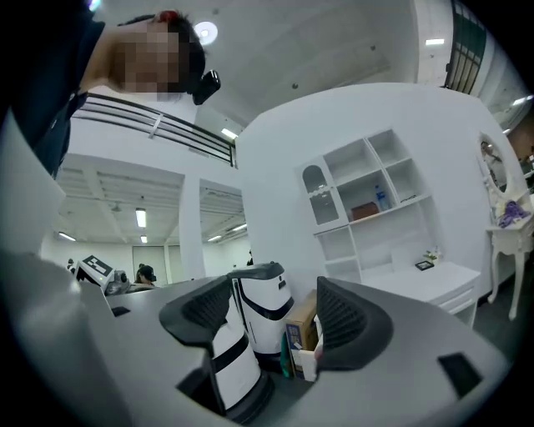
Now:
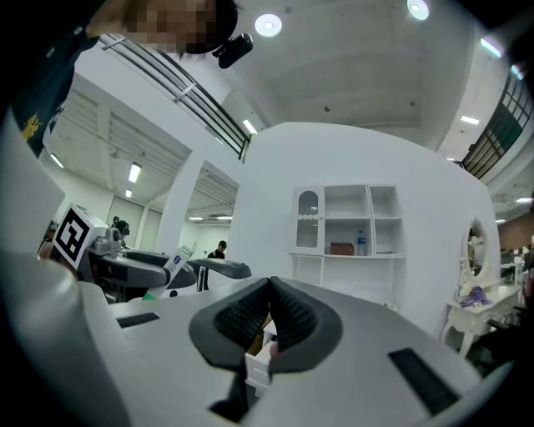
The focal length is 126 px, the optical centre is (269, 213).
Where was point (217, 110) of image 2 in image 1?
[192, 130]
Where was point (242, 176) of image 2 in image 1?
[241, 180]
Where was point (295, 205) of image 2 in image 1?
[302, 185]
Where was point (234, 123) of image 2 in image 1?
[213, 136]
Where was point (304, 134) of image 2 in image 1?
[283, 117]
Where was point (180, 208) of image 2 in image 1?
[194, 233]
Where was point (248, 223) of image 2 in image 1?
[263, 222]
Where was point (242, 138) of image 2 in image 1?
[226, 145]
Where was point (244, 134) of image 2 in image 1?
[227, 142]
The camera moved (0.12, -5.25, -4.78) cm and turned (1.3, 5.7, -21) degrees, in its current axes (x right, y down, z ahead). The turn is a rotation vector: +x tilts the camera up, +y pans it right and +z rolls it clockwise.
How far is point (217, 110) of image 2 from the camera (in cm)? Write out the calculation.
Same point in image 1: (192, 130)
Lens distortion: too large to triangulate
Depth: about 232.1 cm
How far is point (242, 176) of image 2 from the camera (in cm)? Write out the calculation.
Same point in image 1: (241, 180)
Lens distortion: small
With the camera's turn undone = (241, 180) rotated by (-1.3, -5.7, 21) degrees = (242, 172)
Disparity in y = 172 - 176 = -4 px, too small to triangulate
Depth: about 248.8 cm
